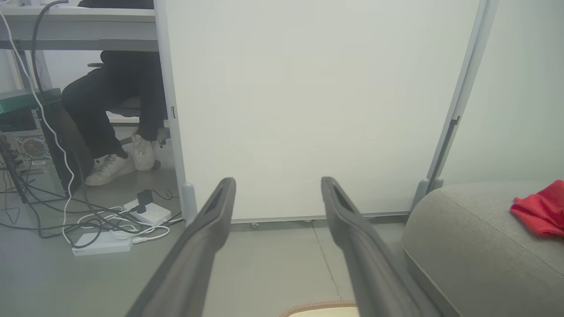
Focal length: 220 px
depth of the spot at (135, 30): 25.4 inches
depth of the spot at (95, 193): 44.7 inches
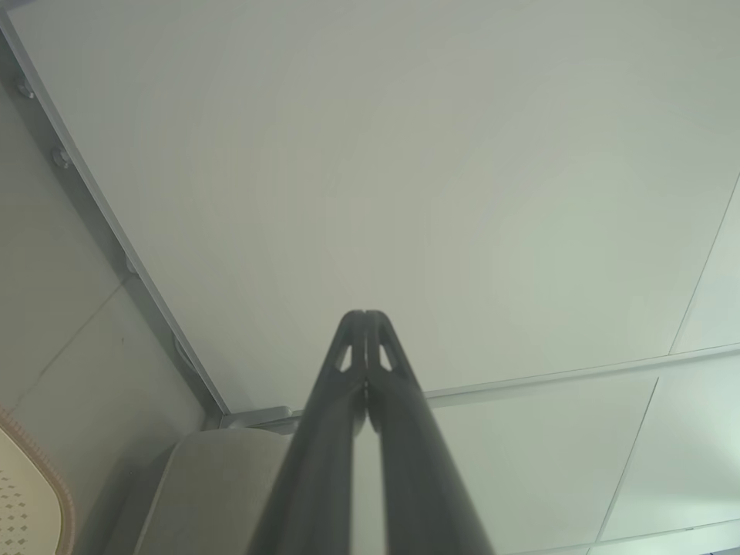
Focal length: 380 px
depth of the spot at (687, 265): 31.3 inches
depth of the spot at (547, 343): 35.7 inches
